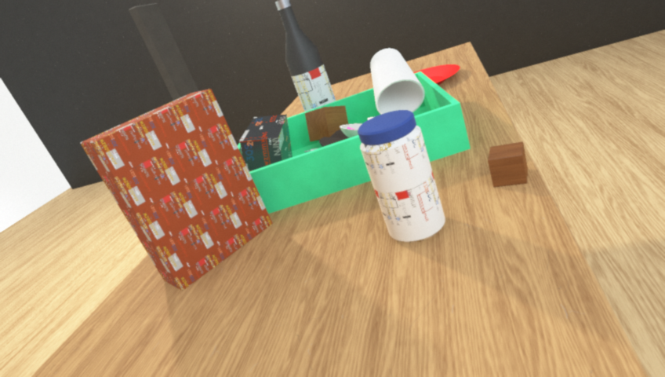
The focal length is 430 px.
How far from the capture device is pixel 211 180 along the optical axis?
1.940 feet

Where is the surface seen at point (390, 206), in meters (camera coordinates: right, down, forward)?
(0.064, 0.019, 0.473)

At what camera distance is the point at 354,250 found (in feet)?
1.705

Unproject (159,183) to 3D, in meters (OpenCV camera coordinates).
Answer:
(-0.217, -0.006, 0.544)

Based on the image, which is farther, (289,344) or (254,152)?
(254,152)

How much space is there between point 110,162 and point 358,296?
32.3cm

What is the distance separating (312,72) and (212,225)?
461mm

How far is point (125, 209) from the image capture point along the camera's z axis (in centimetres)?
55.2

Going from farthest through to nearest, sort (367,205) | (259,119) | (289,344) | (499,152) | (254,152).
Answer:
(259,119)
(254,152)
(367,205)
(499,152)
(289,344)

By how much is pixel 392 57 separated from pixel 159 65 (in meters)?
1.397

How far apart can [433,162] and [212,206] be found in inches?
13.22

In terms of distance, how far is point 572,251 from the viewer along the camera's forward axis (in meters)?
0.393

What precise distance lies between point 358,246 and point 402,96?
1.176 ft

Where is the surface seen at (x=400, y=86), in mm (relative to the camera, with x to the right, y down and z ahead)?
(124, -187, 789)

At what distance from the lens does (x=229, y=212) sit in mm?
613

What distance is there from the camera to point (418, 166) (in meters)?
0.452

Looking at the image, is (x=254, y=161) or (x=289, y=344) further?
(x=254, y=161)

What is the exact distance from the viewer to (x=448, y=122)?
0.648m

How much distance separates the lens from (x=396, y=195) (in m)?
0.462

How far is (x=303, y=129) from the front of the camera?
3.115 feet

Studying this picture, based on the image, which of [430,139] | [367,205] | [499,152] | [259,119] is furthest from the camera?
[259,119]

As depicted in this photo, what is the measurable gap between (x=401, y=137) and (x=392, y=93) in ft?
1.216

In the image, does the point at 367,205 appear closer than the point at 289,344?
No
